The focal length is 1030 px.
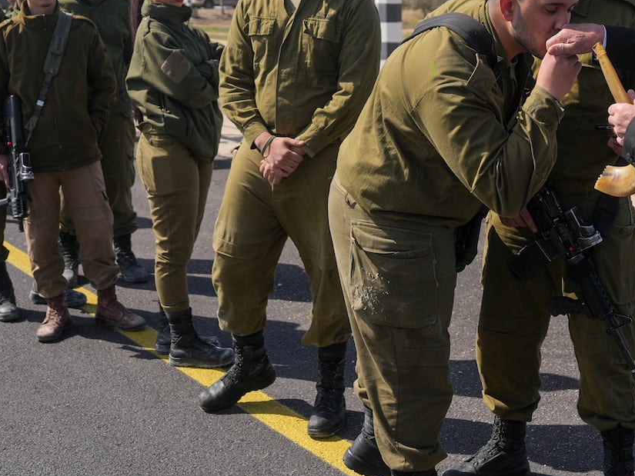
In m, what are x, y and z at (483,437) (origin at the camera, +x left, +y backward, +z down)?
(-0.72, -4.48, 0.86)

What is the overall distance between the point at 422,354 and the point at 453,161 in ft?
2.40

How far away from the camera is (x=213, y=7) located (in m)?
76.8

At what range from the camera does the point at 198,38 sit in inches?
229

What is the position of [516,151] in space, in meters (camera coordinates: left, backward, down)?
(-0.58, -2.98, -0.25)

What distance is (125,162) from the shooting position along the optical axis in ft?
24.4

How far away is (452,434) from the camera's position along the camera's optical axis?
451cm

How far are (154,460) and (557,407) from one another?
1809mm

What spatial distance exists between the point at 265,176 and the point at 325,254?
425 millimetres

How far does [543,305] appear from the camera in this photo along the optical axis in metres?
3.87

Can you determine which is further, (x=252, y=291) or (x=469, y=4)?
(x=252, y=291)

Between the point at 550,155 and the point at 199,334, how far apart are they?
341cm

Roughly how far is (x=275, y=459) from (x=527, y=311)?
1.24 metres

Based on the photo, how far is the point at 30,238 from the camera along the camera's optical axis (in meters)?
6.17

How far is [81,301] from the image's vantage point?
21.9ft

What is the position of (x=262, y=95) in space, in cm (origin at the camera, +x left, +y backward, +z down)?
(24, -465, -64)

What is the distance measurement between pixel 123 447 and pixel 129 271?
2.90 metres

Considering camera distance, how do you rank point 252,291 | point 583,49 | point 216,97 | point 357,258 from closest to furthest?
point 583,49, point 357,258, point 252,291, point 216,97

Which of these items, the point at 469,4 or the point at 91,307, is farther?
the point at 91,307

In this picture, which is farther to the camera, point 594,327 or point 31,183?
point 31,183

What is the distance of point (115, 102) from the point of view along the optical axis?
7222 mm

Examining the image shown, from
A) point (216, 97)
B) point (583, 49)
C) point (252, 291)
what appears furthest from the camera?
point (216, 97)

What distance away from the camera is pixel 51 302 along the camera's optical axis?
6.14 meters
